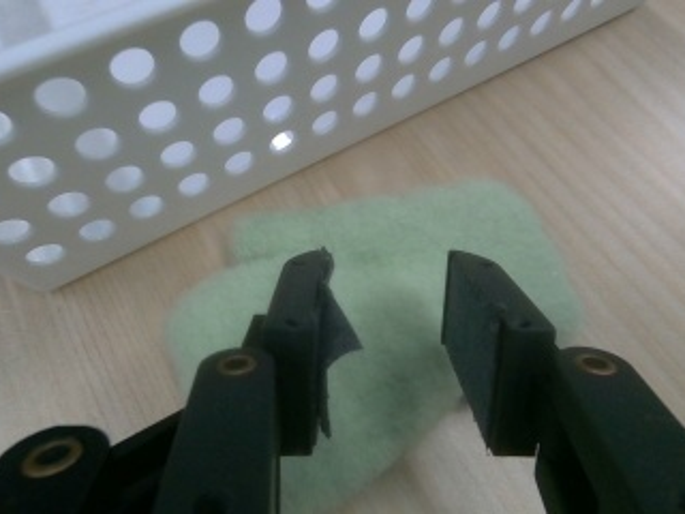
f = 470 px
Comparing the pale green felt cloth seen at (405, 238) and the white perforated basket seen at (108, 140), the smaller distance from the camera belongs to the white perforated basket.
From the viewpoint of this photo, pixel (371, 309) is 13.6 centimeters away.
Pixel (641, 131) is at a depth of 17.4 centimeters.
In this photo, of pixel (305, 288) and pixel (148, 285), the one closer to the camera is pixel (305, 288).
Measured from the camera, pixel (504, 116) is 17.6 centimeters away.
